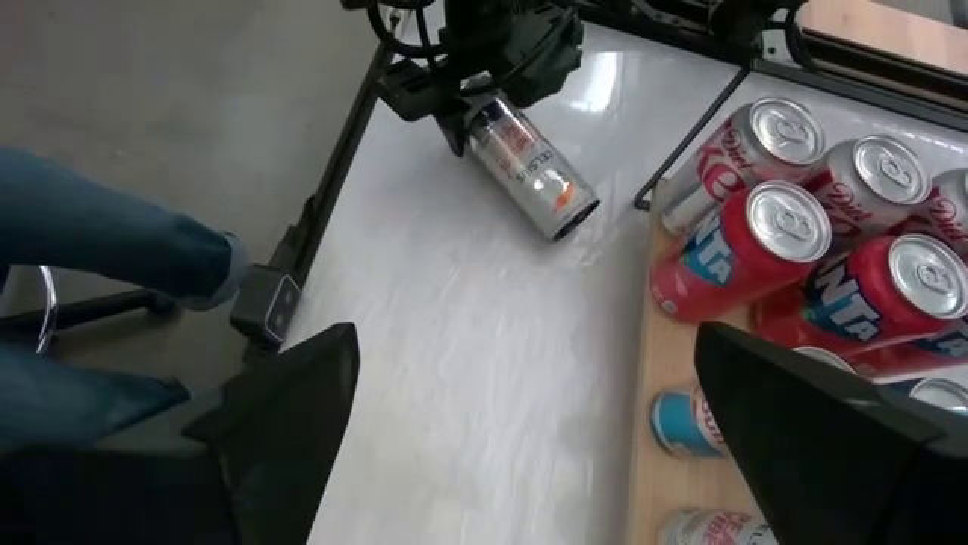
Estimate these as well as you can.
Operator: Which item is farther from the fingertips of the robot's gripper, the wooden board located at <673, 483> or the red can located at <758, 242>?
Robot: The wooden board.
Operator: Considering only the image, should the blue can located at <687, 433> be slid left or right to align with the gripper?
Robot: Left.
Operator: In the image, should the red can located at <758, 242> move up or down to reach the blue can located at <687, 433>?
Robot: Down.
